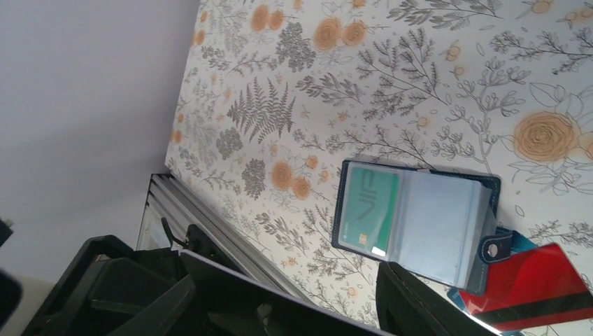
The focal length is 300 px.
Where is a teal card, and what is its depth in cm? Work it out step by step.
Position in the image: (371, 189)
Edges: (363, 248), (374, 169)
Apparent size = √((374 - 363)² + (248 - 169)²) = 80 px
True size ≈ 8.6 cm
Depth = focal length · true size / apparent size = 300 · 8.6 / 80 = 32.2 cm
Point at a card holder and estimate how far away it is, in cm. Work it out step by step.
Position in the image: (389, 230)
Edges: (335, 218), (508, 238)
Apparent size = √((508 - 335)² + (238 - 218)²) = 174 px
True size ≈ 16.7 cm
Depth = focal length · true size / apparent size = 300 · 16.7 / 174 = 28.8 cm
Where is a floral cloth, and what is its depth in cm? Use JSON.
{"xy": [443, 84], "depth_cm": 28.6}
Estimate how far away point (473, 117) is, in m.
0.268
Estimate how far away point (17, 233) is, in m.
0.559
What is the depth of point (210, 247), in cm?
52.0
